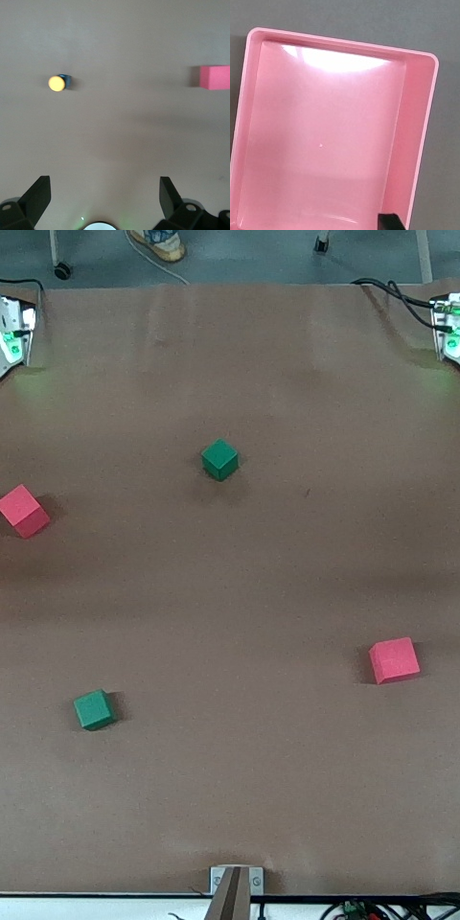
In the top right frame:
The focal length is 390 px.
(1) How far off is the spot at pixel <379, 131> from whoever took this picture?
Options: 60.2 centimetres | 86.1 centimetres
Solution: 60.2 centimetres
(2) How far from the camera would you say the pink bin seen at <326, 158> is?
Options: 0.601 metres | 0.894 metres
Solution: 0.601 metres
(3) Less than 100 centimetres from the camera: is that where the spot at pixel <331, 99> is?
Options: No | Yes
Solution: Yes
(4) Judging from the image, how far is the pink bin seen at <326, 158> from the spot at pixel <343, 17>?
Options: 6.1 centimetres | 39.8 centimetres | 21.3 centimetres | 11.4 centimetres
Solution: 21.3 centimetres
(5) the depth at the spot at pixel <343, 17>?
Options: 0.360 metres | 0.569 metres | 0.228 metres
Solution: 0.569 metres
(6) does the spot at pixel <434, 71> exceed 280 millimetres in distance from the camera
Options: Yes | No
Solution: Yes
